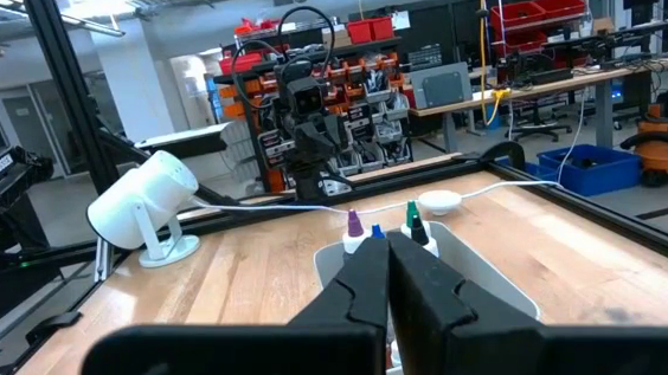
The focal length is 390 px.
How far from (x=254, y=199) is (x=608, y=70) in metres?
2.64

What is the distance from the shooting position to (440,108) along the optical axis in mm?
2206

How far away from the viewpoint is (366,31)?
217.5cm

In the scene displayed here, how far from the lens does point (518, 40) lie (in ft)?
11.66

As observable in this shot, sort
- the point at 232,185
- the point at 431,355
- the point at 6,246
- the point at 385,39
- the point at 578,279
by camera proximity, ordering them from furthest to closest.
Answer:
the point at 232,185 > the point at 385,39 > the point at 6,246 > the point at 578,279 > the point at 431,355

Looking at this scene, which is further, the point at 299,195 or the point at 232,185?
the point at 232,185

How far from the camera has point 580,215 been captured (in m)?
0.51

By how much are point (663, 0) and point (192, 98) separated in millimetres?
5001

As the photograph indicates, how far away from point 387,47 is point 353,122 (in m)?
0.47

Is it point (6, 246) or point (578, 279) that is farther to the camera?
point (6, 246)

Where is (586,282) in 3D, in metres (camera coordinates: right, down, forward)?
(0.259, 0.097, 0.383)

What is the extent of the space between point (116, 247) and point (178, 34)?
4.49 m

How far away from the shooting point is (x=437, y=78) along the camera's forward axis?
87.27 inches

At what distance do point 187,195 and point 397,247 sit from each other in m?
0.64

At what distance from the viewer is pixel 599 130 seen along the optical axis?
103.30 inches

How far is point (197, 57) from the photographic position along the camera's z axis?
4.60 metres

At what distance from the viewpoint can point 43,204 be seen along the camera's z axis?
13.504 feet

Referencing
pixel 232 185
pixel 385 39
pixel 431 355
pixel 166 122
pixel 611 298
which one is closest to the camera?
pixel 431 355

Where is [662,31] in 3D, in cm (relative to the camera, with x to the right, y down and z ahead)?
(305.8, -145.4, 340.6)

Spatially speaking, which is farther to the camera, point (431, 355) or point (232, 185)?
point (232, 185)

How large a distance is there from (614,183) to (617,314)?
2.42 meters

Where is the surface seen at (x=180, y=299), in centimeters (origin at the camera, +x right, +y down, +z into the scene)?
(-20.7, 15.2, 53.0)

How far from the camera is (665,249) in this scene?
1.309 ft
